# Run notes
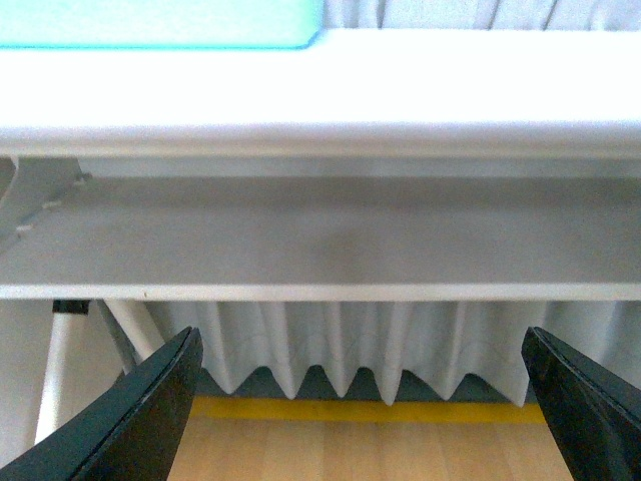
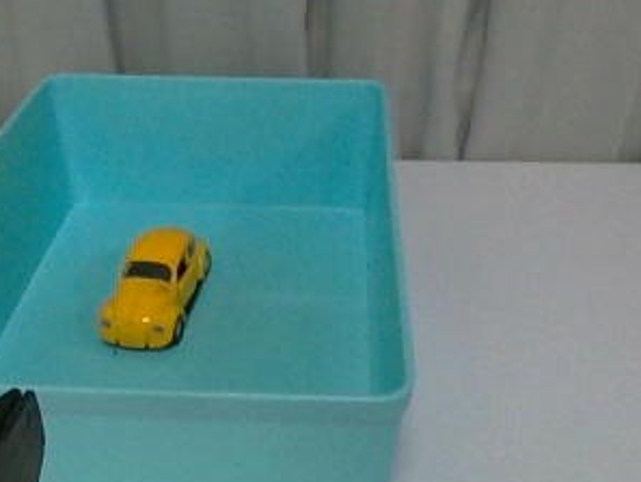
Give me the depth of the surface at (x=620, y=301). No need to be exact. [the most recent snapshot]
By my estimate, the surface at (x=620, y=301) is 22 inches from the camera.
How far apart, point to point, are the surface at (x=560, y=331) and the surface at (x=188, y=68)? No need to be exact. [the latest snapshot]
The segment joining the surface at (x=560, y=331) and the surface at (x=188, y=68) has a length of 12 inches.
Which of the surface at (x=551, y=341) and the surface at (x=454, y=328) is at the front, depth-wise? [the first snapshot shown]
Of the surface at (x=454, y=328) and the surface at (x=551, y=341), the one nearer the lens is the surface at (x=551, y=341).
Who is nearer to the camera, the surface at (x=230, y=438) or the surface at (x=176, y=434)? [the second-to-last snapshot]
Of the surface at (x=230, y=438) and the surface at (x=176, y=434), the camera is closer to the surface at (x=176, y=434).
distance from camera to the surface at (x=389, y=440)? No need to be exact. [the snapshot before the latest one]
The camera depth at the surface at (x=389, y=440) is 32 inches.
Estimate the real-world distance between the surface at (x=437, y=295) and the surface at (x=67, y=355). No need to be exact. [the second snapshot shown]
From the surface at (x=437, y=295) to the surface at (x=67, y=355) it is 9 inches.
